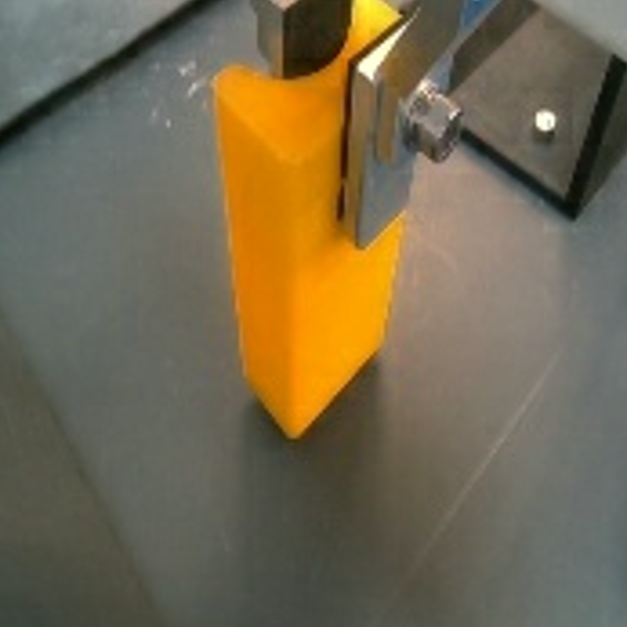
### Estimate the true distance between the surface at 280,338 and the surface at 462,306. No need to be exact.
0.09 m.

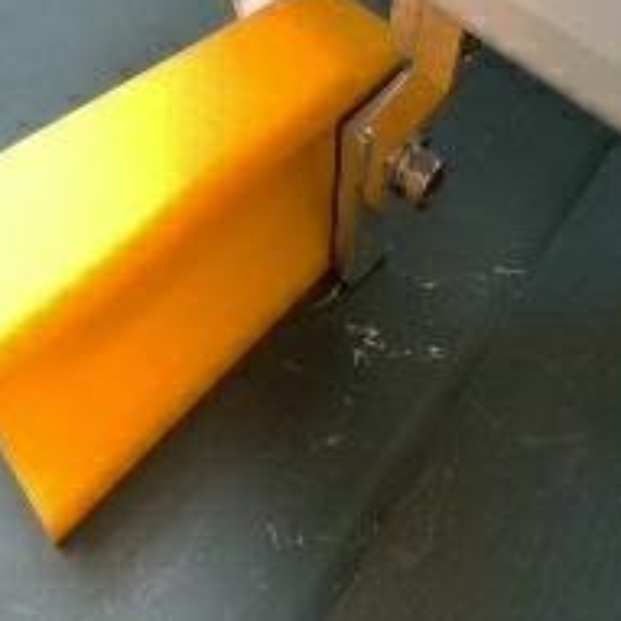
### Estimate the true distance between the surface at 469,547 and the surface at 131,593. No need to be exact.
0.06 m.

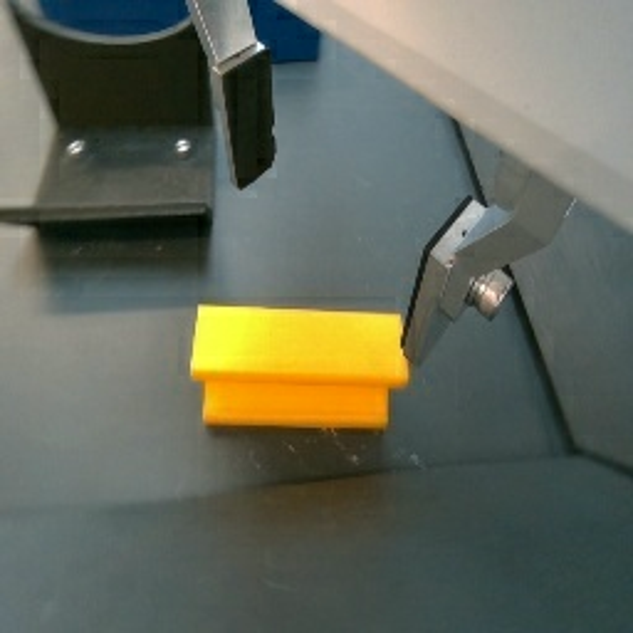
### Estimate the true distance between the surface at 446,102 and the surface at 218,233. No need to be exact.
0.21 m.

